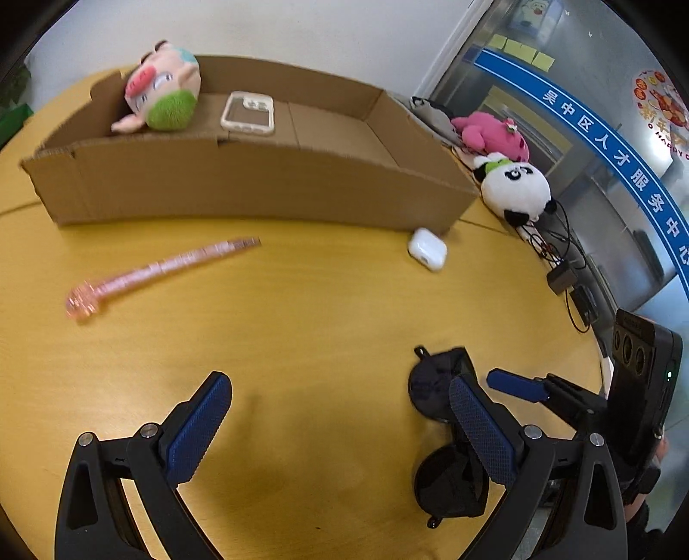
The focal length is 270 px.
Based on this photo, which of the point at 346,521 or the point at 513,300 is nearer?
the point at 346,521

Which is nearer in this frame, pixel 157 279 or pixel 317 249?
pixel 157 279

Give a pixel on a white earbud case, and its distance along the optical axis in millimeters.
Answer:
(427,249), 279 millimeters

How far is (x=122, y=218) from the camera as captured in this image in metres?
0.168

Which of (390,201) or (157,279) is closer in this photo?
(157,279)

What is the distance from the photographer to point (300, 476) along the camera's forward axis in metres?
0.136

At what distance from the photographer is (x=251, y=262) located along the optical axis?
0.678ft

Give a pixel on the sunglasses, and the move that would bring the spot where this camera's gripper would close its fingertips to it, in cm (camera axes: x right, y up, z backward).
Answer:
(435, 388), offset (7.4, -3.6, -5.8)

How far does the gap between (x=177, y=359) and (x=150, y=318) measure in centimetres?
3.6

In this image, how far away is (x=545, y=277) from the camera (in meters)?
0.472

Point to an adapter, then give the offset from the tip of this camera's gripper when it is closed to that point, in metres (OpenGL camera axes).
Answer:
(560, 280), offset (0.485, 0.070, -0.304)

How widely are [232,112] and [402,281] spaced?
370mm

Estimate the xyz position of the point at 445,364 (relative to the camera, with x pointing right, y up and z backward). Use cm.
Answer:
(8.3, -5.4, -19.4)

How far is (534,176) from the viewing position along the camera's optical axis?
0.418m

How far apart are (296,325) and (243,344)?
0.043 meters

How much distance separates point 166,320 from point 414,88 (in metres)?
1.276

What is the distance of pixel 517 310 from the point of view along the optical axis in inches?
13.18

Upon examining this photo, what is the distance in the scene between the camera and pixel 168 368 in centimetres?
13.9

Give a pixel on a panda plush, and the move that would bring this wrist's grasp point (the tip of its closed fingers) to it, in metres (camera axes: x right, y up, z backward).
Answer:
(515, 190), offset (0.366, 0.258, -0.304)

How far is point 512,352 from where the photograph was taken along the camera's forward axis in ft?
0.913

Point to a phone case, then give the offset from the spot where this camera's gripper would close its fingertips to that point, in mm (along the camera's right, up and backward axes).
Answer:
[249,113], offset (-148, 331, -205)

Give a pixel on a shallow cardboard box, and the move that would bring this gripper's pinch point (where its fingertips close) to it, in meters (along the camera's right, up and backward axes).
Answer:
(259, 181), offset (-0.064, 0.125, -0.057)

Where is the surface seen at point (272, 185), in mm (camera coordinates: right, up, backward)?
(-55, 90, -196)
